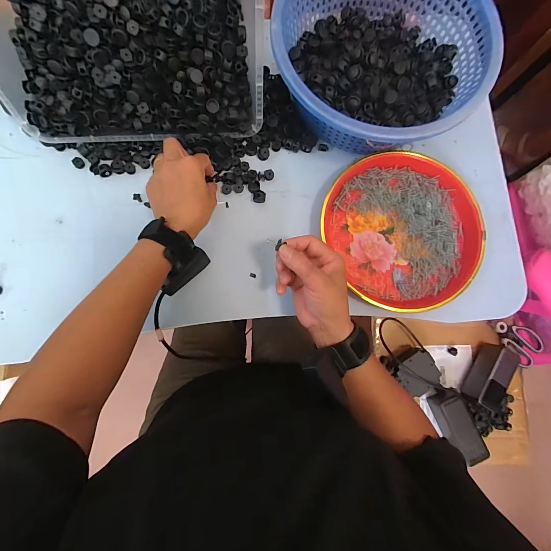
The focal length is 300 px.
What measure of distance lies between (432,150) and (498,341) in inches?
19.54

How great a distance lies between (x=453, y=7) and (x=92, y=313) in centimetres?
58.5

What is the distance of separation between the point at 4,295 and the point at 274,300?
33.9cm

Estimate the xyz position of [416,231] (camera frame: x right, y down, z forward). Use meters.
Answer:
(0.199, -0.063, 0.428)

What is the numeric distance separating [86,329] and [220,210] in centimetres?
22.5

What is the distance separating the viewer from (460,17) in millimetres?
407

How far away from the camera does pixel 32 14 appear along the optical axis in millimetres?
342

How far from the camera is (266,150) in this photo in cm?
43.3

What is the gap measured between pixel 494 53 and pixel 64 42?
514 mm

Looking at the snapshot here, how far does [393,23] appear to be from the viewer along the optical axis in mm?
448

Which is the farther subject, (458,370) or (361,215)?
(458,370)

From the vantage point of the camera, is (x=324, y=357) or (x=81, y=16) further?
(x=81, y=16)

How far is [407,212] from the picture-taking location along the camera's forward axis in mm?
427

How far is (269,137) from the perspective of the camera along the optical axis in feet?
1.427

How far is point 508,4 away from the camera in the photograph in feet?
3.672

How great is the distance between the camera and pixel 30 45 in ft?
1.146

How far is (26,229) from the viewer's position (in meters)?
0.393

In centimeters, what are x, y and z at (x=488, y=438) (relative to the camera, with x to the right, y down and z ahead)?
(46.3, 35.4, 65.8)

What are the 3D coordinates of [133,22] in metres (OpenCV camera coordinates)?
(-0.164, -0.293, 0.351)

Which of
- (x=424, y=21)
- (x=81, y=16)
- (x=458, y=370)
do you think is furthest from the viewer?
(x=458, y=370)

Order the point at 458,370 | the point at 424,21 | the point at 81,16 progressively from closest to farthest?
the point at 81,16 → the point at 424,21 → the point at 458,370

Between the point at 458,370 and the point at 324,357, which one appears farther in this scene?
the point at 458,370

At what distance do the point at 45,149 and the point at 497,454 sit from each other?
1005 millimetres
